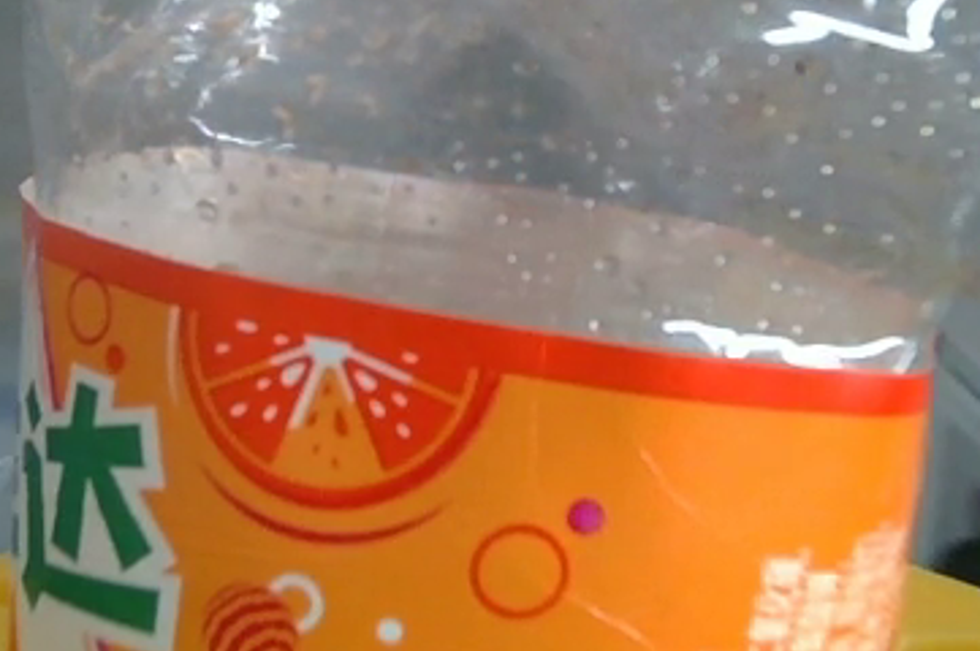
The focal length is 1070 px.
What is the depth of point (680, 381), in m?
0.05
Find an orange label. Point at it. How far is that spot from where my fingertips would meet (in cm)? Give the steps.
Where the fingertips would meet: pixel (413, 581), depth ≈ 9.4 cm
Orange label: pixel (378, 570), depth ≈ 4.8 cm
Ahead = object depth - fingertip depth = 4.8 - 9.4 = -4.6 cm
Right of the fingertips ≈ -0.2 cm
Down from the fingertips ≈ -1.7 cm
Distance = √(ahead² + right² + down²) = √((-4.6)² + (-0.2)² + (-1.7)²) = 4.9 cm
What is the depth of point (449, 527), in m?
0.05
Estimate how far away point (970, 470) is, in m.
0.62
